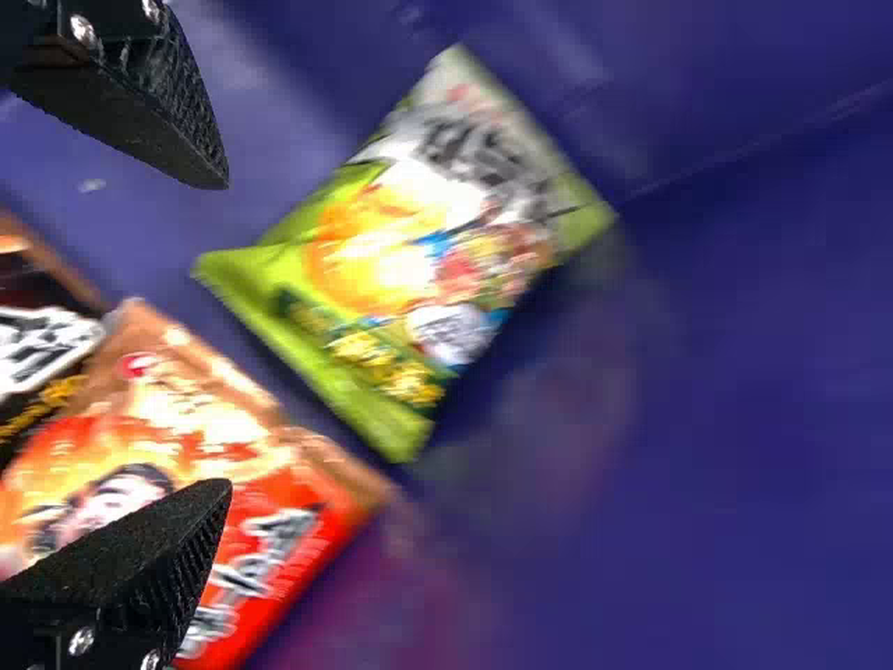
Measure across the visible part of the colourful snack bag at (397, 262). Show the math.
Actual size ≈ 22.8 cm
Opposite edges: (296, 368), (533, 121)
Size in pixels = √((533 - 296)² + (368 - 121)²) = 342 px
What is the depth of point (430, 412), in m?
0.335
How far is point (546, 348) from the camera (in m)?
0.315
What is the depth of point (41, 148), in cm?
30.5
